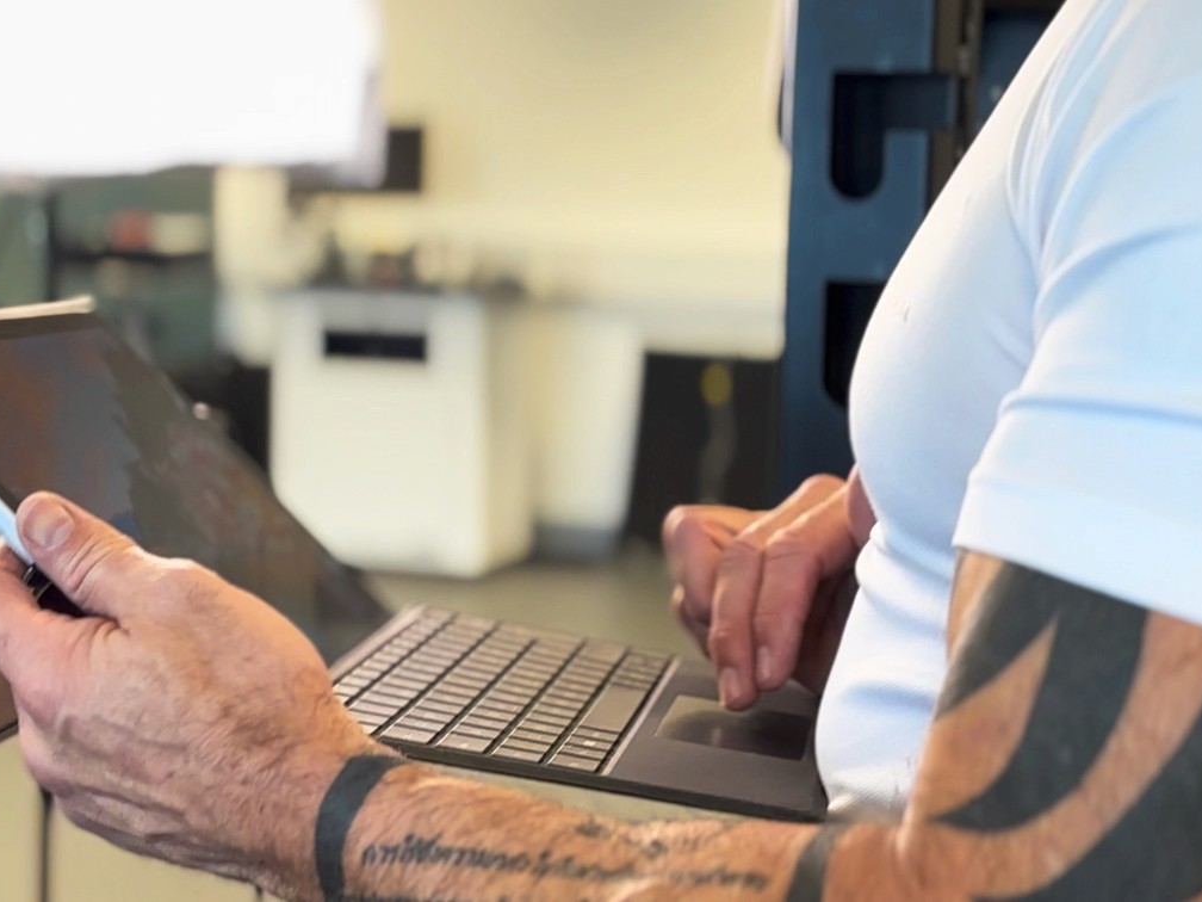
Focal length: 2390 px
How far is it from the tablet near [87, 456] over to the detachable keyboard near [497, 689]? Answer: A straight line from the tablet near [87, 456] to the detachable keyboard near [497, 689] would be 18.4 cm long.
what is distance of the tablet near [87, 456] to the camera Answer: Relative to the camera, the tablet near [87, 456] sits at a depth of 89.0 cm.
